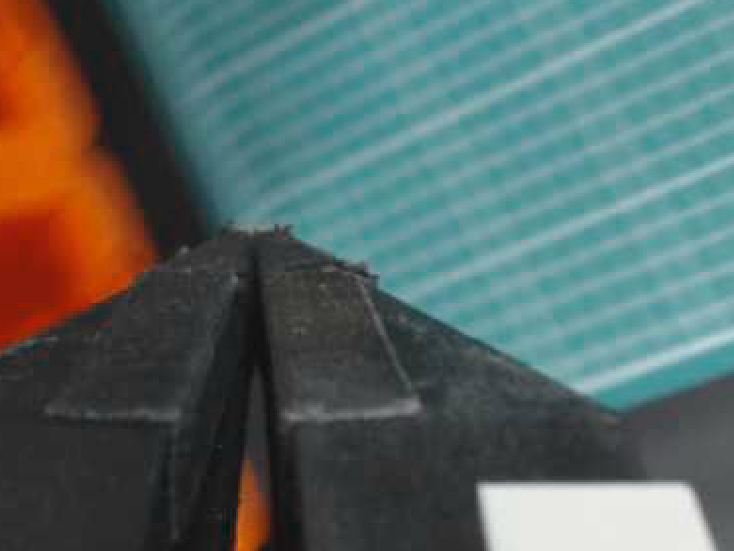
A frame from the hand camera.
Prompt: So how far away from us is the surface at [46, 309] in this picture in m?
Response: 0.310 m.

Prompt: Depth of the surface at [607, 81] from the viewer in m?
Response: 0.405 m.

Prompt: Tell me the distance between the surface at [721, 130] and the surface at [612, 103]. I need it in m.
Response: 0.034 m.

Prompt: Depth to the surface at [701, 44], please. I need it in m.
Response: 0.394 m.

Prompt: What is the depth value of the surface at [612, 103] in m?
Response: 0.404 m.

Prompt: The surface at [703, 402] closer than 0.72 m to the lens? Reply YES or NO.
Response: YES.

Prompt: Please report the distance between the lens and the surface at [721, 130]. I need it in m.
Response: 0.394 m.

Prompt: Now find how far the surface at [701, 44] is from the surface at [636, 111]. I need it in m.
Response: 0.028 m.

